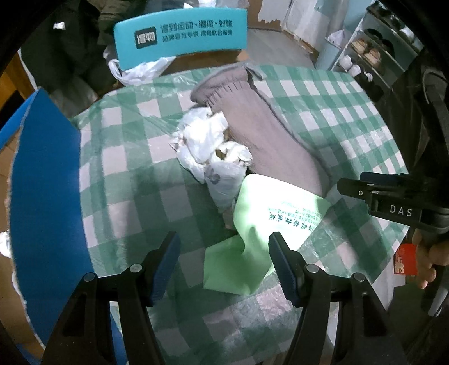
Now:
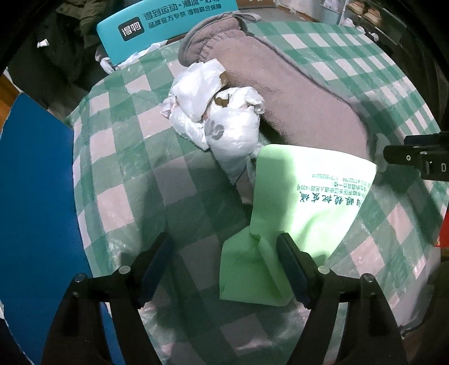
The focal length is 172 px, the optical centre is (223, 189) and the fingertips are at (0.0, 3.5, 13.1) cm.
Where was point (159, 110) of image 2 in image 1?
[167, 140]
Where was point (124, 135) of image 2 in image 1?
[135, 156]
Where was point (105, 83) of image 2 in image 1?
[117, 95]
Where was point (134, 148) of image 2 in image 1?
[144, 170]
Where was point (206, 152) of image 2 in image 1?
[202, 185]
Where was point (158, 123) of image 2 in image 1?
[166, 151]
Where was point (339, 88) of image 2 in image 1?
[317, 138]
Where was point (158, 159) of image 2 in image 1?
[164, 184]
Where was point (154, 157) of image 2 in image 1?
[161, 181]
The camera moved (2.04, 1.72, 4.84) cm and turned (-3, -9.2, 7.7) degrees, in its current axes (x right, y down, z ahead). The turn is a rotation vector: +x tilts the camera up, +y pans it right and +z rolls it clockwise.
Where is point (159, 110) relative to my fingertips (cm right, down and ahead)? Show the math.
Same point in image 1: (167, 140)
Lens distortion: too large to triangulate
Depth by eye ≈ 15.4 cm
Right of the camera ≈ -6.5 cm
Down from the camera ≈ -8.0 cm
From the fingertips = (right, down, depth) - fingertips = (-6.5, -8.0, 15.4) - (0.0, 3.5, 13.1) = (-6.5, -11.5, 2.3) cm
Between the fingers? no
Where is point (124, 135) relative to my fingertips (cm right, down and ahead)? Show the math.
Same point in image 1: (135, 156)
Lens distortion: too large to triangulate
Depth by eye ≈ 14.4 cm
Right of the camera ≈ -9.7 cm
Down from the camera ≈ -5.3 cm
From the fingertips = (right, down, depth) - fingertips = (-9.7, -5.3, 14.4) - (0.0, 3.5, 13.1) = (-9.7, -8.8, 1.3) cm
Between the fingers? no
